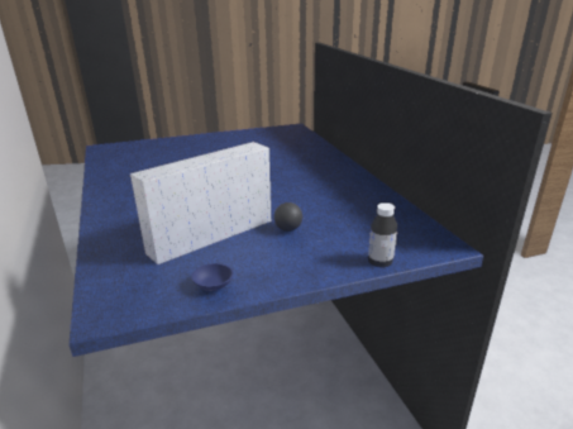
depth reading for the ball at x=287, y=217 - 1.042 metres.
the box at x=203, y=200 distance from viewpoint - 0.982 metres.
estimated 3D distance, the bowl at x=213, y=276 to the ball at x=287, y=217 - 0.228 metres.
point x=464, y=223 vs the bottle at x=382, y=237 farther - Point x=464, y=223.
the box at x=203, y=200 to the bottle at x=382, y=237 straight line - 0.375 metres.
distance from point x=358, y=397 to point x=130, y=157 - 1.104 metres.
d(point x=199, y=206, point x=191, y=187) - 0.047 metres.
